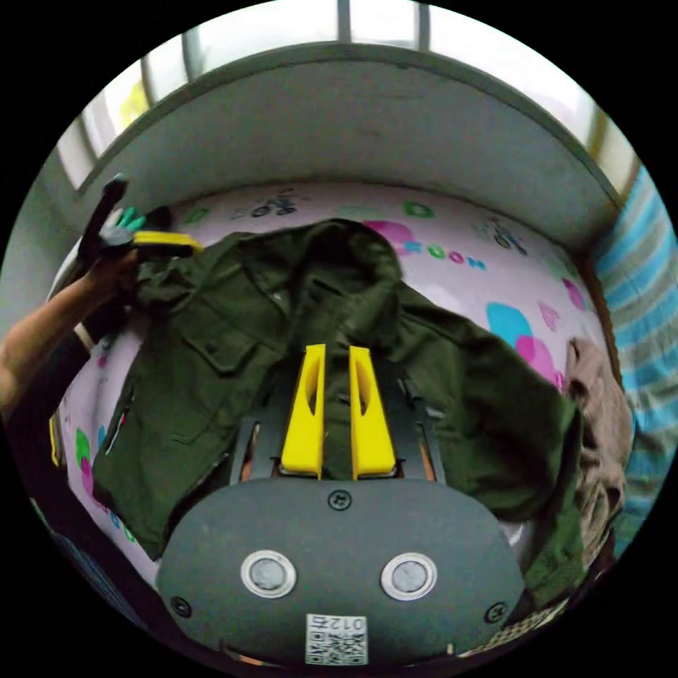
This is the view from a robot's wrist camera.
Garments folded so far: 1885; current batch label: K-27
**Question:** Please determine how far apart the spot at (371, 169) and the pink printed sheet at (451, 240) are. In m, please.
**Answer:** 0.30

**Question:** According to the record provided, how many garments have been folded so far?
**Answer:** A total of 1885 garments have been folded so far.

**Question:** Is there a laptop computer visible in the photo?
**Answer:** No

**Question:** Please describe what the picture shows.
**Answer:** A fisheye view shows a gripper with yellow jaws above a dark green jacket spread on a pale pink printed sheet, with a person's arm at the left, a brown cloth and a blue striped fabric at the right, and windows behind.

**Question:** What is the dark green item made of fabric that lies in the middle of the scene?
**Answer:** A jacket

